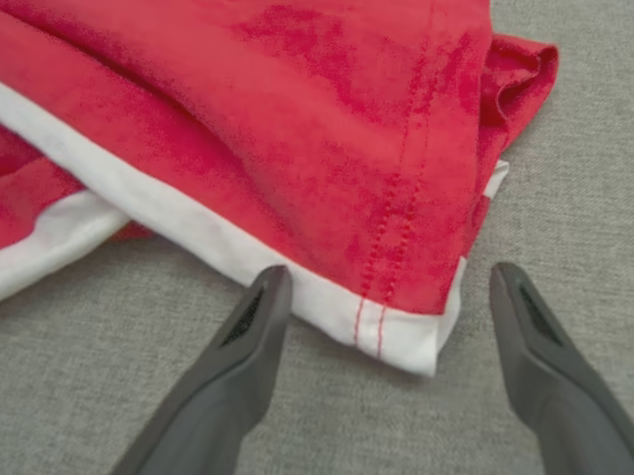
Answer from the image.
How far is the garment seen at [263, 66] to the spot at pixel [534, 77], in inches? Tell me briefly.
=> Estimated: 3.3 inches.
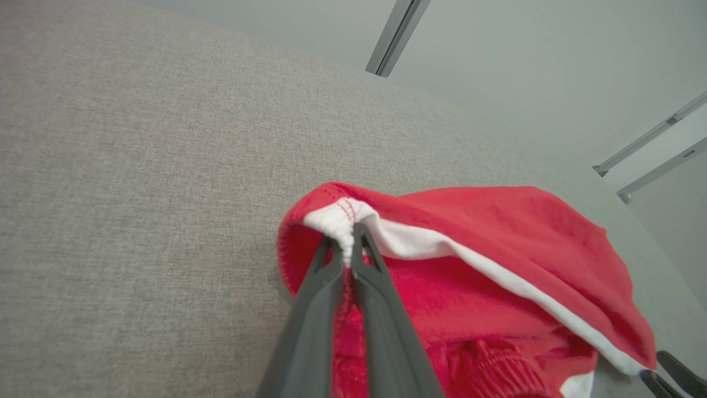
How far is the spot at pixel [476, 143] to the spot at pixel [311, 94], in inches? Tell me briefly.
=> Estimated: 8.0 inches.
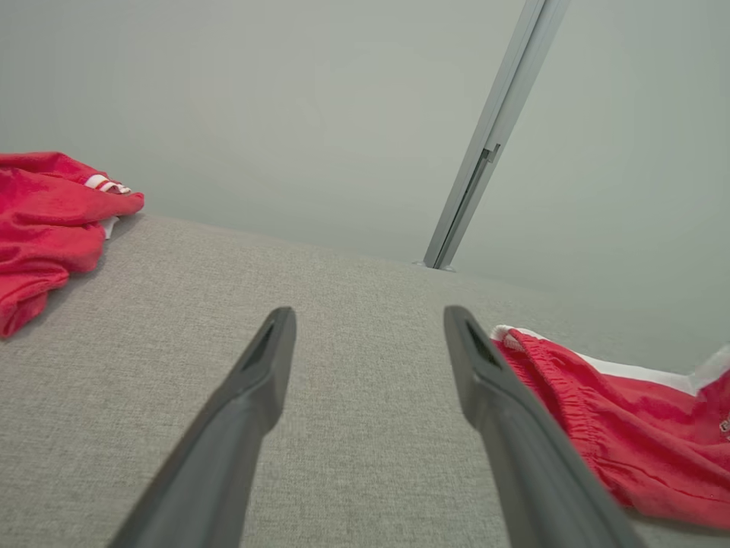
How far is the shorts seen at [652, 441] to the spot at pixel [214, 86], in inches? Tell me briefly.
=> Estimated: 27.2 inches.
